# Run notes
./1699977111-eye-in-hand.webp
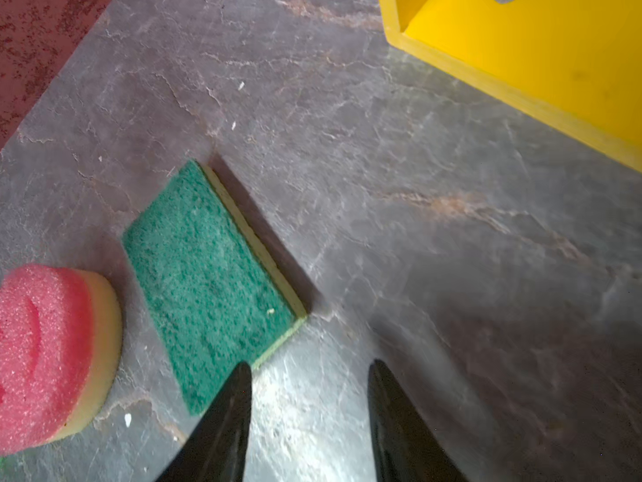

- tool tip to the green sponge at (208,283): 84 millimeters
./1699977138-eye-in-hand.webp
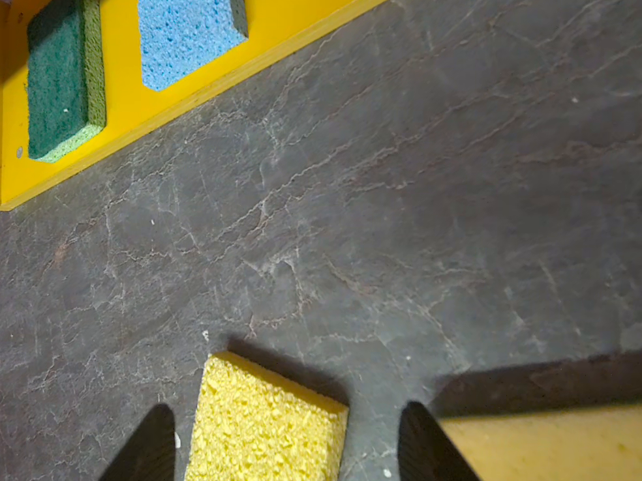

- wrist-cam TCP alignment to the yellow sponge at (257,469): 8 millimeters left, 113 millimeters down
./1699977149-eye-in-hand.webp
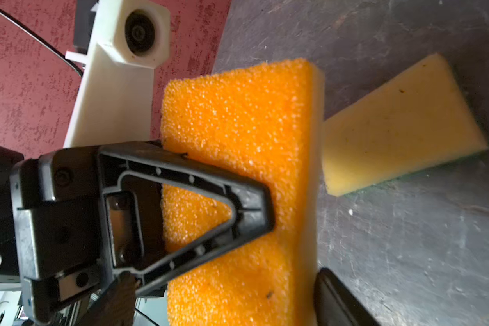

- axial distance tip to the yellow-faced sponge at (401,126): 119 millimeters
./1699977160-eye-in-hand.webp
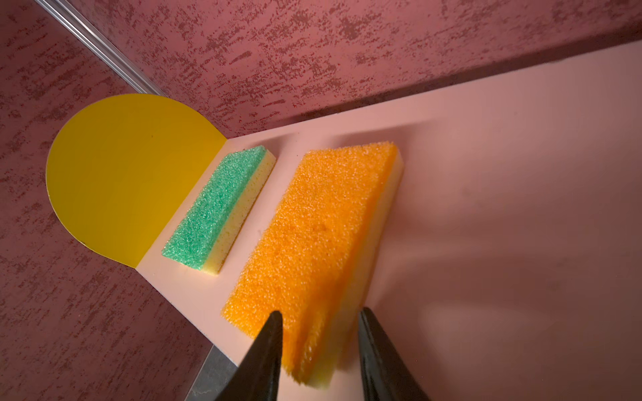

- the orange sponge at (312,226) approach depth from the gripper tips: 44 millimeters
